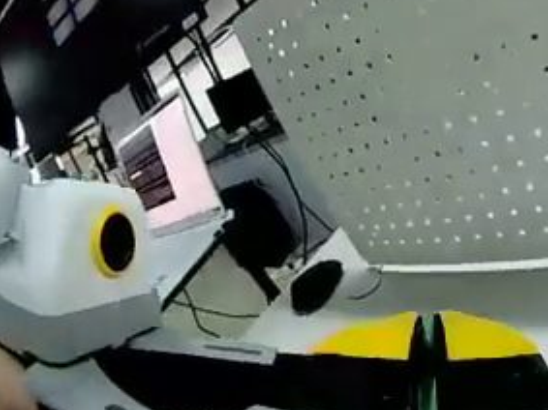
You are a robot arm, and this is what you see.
Question: the spot at (x=392, y=178) further than 300 millimetres from cam
Answer: Yes.

Question: Please compute the straight-line distance between the spot at (x=306, y=28) and the spot at (x=86, y=105). No need to be exact.
Answer: Around 546 millimetres.

Question: Please report the distance between the lens and the spot at (x=169, y=202). No need to be exact.
Answer: Around 863 millimetres.

Question: What's the z-distance of the spot at (x=86, y=105) from the camera? No need to be exact.
Answer: Around 741 millimetres.

Question: camera to the spot at (x=306, y=28) distance pls
No need to be exact.
Answer: Around 385 millimetres.

Question: Less than 200 millimetres from the camera: is that where the spot at (x=457, y=82) is?
Answer: No.

Question: what is distance of the spot at (x=353, y=380) to the camera
No need to be exact.
Answer: Around 77 millimetres.

Question: Estimate the distance between the camera and the spot at (x=161, y=227). No need to be exact.
Answer: Around 921 millimetres.

